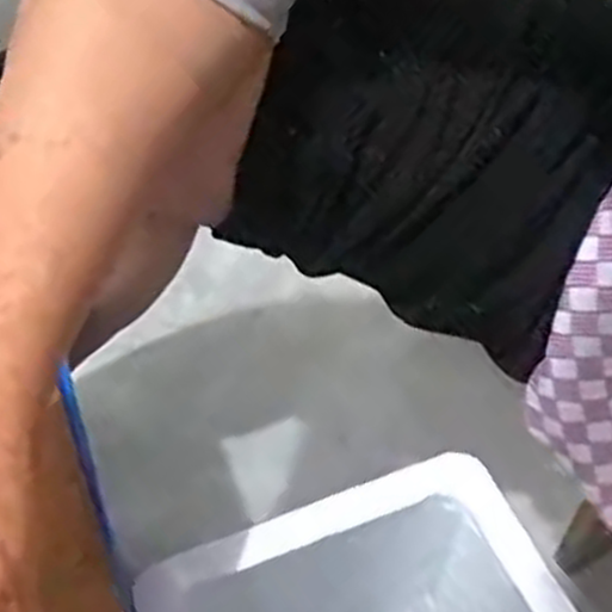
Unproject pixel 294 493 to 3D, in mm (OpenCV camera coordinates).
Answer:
(-10, 133, 697)

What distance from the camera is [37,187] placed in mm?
270

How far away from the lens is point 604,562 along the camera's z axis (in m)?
0.682

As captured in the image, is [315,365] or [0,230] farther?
[315,365]

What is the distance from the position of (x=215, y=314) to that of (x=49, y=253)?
0.545 meters

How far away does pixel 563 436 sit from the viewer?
432 millimetres

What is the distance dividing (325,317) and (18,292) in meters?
0.549

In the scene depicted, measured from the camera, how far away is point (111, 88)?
0.939 feet

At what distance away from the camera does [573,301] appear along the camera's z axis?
1.316ft

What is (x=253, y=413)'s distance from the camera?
2.478 feet

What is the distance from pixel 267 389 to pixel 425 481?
0.296 m

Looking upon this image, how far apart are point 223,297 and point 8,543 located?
564mm

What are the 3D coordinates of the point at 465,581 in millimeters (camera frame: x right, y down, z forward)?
(81, 141, 519)

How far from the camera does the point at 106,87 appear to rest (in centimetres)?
28.5

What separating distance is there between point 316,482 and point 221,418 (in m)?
0.097

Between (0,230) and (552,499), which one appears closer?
(0,230)

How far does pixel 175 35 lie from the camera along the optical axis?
29.3 cm

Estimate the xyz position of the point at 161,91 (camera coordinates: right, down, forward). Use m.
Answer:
(-0.046, -0.069, 0.293)

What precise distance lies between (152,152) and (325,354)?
19.57 inches

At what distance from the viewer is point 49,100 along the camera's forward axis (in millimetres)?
279
